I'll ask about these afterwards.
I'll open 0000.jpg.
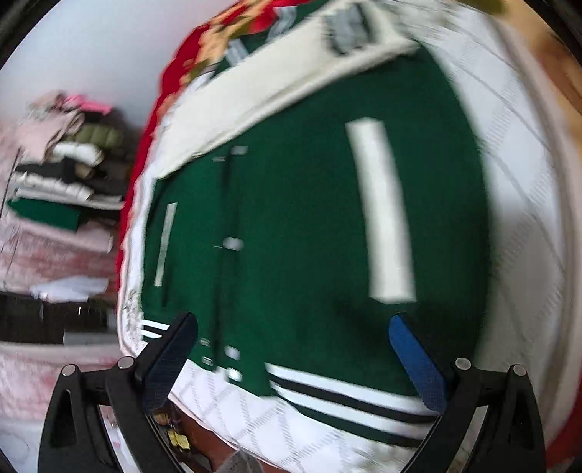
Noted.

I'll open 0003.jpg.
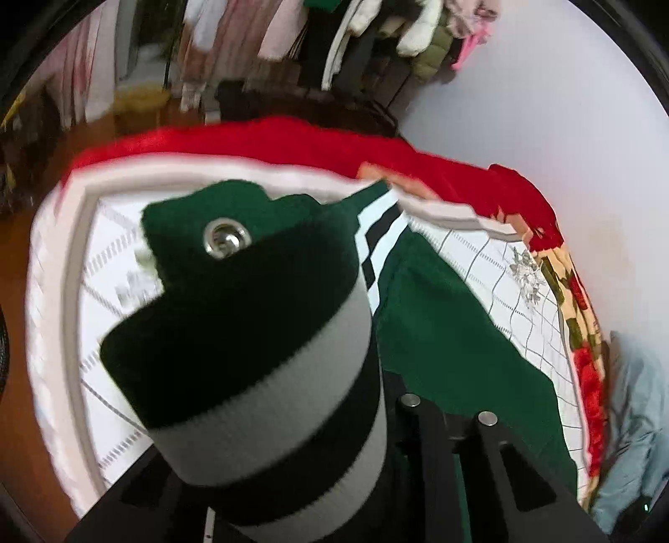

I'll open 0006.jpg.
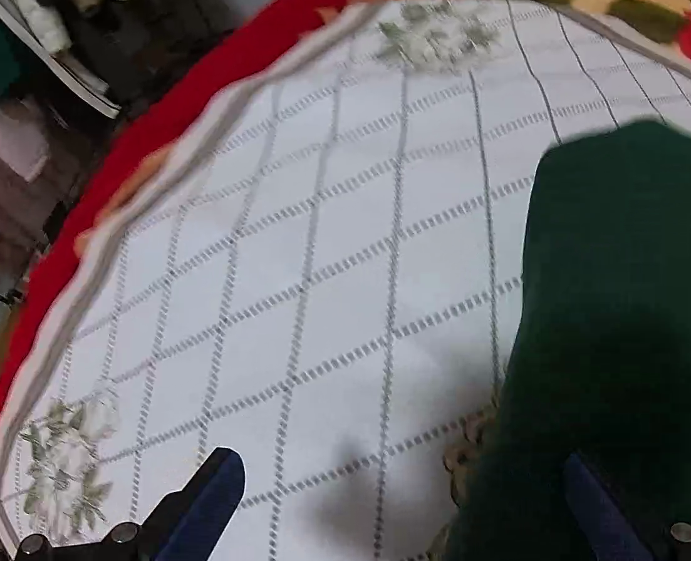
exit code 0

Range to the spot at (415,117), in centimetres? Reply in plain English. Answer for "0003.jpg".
It's roughly 139.4 cm from the lens.
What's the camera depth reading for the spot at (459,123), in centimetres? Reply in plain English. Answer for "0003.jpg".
116.1 cm, roughly.
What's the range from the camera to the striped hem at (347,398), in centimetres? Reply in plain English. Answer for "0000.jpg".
Somewhere near 18.0 cm.
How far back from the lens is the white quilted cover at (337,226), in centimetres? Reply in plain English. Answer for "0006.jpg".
That's 27.8 cm.
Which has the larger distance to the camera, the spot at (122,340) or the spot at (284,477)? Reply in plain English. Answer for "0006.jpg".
The spot at (122,340) lies farther out.
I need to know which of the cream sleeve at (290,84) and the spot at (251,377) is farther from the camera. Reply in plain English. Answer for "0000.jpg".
The cream sleeve at (290,84), it's more distant.
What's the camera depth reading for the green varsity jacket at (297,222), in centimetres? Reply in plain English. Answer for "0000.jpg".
Its depth is about 26.1 cm.
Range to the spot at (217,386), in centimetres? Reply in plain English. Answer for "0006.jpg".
Maybe 24.4 cm.
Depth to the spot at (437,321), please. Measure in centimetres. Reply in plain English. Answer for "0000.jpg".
I'd say 15.7 cm.
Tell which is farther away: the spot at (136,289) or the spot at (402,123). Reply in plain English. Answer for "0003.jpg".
The spot at (402,123) sits farther back.
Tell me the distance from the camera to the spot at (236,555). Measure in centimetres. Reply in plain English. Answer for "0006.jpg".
Around 19.7 cm.
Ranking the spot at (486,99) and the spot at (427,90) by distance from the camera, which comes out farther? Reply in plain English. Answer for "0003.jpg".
The spot at (427,90) is the more distant one.
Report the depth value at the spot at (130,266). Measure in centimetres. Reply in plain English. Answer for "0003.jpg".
It's roughly 16.4 cm from the lens.
